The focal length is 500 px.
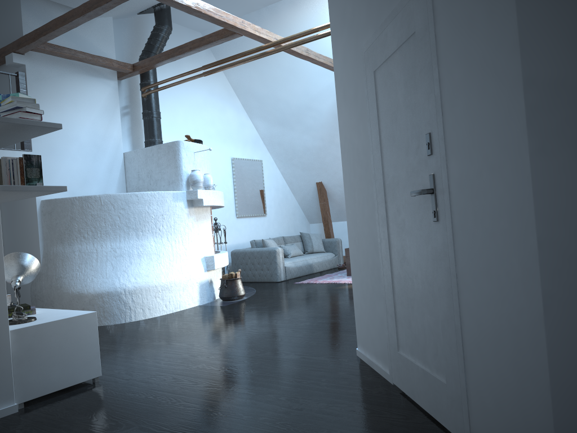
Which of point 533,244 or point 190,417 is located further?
point 190,417

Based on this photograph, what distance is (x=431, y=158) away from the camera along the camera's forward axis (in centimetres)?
226

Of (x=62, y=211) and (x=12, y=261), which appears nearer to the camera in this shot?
(x=12, y=261)

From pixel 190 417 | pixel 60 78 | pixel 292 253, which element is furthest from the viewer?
pixel 292 253

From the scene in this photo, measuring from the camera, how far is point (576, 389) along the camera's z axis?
5.02 ft

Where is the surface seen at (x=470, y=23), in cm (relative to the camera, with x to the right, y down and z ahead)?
(68, -71, 186)

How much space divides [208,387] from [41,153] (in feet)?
15.3

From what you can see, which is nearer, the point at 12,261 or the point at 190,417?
the point at 190,417

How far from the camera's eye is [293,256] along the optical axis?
985 centimetres

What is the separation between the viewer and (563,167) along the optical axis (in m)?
1.53

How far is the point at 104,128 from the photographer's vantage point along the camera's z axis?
24.2 feet

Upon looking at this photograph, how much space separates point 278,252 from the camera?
8819 mm

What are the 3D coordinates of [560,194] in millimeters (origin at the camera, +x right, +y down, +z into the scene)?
(835, -67, 1535)

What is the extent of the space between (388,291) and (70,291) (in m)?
4.47

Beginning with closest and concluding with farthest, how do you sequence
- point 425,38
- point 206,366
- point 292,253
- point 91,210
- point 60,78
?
point 425,38, point 206,366, point 91,210, point 60,78, point 292,253

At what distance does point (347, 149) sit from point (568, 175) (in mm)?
2147

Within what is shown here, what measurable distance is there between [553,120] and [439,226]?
2.60 ft

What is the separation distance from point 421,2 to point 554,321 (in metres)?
1.47

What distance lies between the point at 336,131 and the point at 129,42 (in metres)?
4.09

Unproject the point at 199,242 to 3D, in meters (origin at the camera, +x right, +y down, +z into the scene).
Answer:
(-1.26, 0.37, 7.12)

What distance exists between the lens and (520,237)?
1659 millimetres

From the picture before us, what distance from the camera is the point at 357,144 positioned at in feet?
11.0

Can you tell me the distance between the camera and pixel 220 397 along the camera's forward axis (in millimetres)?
3065
